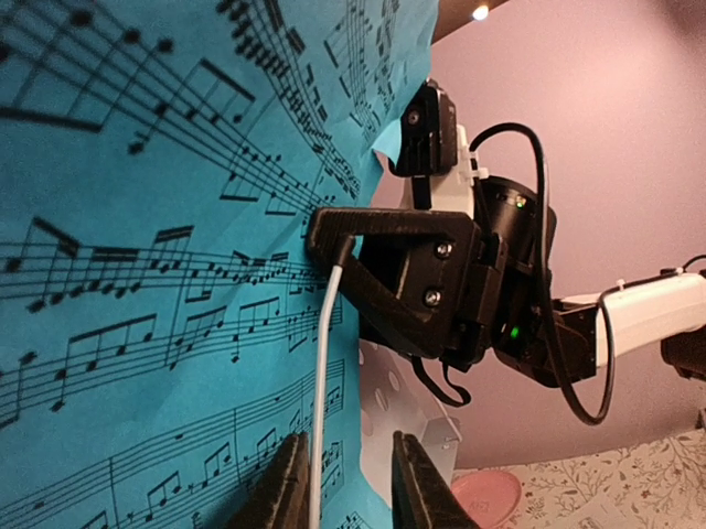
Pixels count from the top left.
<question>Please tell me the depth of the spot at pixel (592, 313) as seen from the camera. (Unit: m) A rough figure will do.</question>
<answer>It's roughly 0.24 m from the lens.</answer>
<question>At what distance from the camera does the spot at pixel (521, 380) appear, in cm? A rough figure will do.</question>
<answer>Maybe 74 cm.</answer>
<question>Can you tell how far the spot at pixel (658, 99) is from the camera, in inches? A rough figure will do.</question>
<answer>Looks like 18 in.</answer>
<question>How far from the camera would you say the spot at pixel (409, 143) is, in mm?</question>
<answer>I'd say 198 mm.</answer>
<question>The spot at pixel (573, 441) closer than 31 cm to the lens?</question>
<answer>No.</answer>
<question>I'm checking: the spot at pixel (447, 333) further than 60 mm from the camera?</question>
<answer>Yes.</answer>
